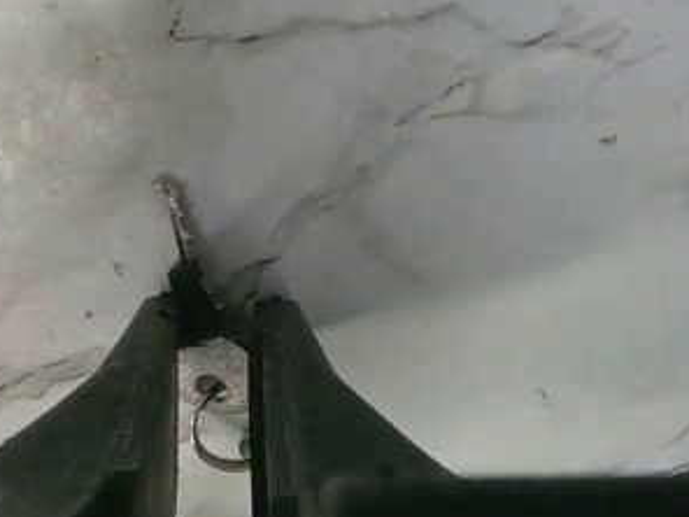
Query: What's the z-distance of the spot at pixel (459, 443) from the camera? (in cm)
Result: 17.2
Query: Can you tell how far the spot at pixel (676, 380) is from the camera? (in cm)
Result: 16.5
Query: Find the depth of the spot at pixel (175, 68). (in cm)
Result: 12.5
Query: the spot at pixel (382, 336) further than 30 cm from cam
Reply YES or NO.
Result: NO
